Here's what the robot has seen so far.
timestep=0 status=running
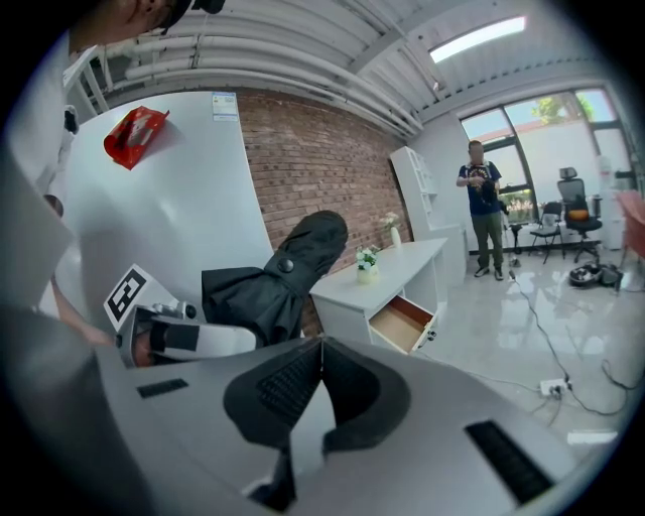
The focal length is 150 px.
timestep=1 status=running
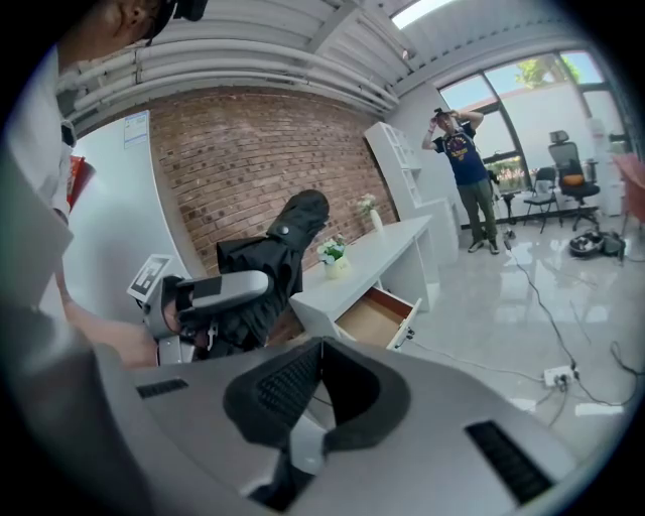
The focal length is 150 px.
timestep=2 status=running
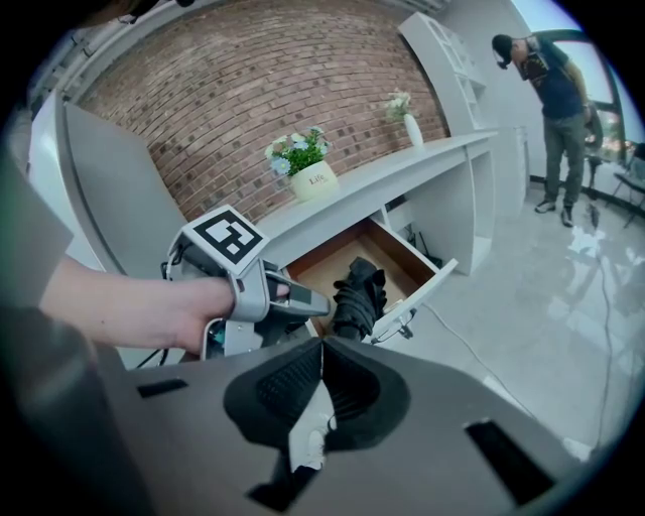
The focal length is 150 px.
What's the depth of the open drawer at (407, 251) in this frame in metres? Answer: 0.340
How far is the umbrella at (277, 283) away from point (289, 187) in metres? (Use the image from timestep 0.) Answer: 1.051
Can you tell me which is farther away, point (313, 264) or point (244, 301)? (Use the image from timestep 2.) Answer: point (313, 264)
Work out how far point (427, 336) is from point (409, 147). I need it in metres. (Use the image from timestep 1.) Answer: 2.622
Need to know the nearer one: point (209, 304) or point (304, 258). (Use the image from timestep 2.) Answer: point (209, 304)
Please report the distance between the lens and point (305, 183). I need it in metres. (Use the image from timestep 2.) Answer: 0.376
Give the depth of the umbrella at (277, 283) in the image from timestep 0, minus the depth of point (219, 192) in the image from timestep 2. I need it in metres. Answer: -0.516
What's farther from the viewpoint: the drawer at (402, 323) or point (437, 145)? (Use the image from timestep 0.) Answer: point (437, 145)
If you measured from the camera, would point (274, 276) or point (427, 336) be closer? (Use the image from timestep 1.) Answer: point (274, 276)
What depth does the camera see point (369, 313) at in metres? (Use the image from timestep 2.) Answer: 0.210
